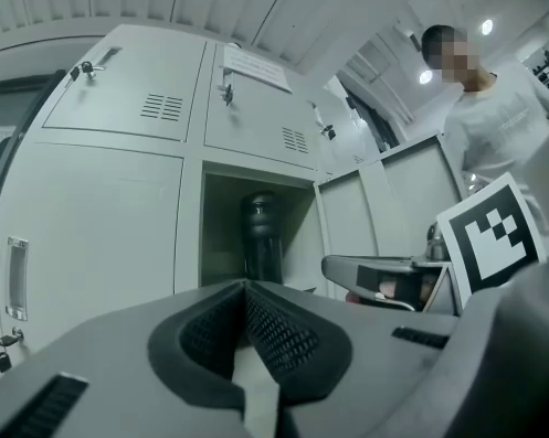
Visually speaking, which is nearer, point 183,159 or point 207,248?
point 183,159

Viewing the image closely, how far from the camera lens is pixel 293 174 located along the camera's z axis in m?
0.338

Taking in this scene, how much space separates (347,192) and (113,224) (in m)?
0.396

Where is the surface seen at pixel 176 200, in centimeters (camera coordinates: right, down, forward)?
(-13.5, -2.4, 20.3)

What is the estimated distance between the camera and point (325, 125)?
484 millimetres

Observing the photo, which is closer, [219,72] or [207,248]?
[219,72]

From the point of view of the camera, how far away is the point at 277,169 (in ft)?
1.045

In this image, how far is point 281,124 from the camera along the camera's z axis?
14.30 inches

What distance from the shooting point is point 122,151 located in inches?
6.61

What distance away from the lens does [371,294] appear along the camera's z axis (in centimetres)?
11.6

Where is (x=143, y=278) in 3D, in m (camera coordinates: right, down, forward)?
(-0.157, 0.078, 0.162)

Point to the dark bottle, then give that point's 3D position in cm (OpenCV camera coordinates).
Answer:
(263, 239), at (-2.1, 4.1, 32.6)

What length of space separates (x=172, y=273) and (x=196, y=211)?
0.089m

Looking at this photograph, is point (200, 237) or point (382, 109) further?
point (382, 109)

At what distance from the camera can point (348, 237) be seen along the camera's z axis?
0.325 m

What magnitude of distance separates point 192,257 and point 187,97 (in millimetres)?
298

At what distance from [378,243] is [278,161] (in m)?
0.239

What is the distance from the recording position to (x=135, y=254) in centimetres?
16.2
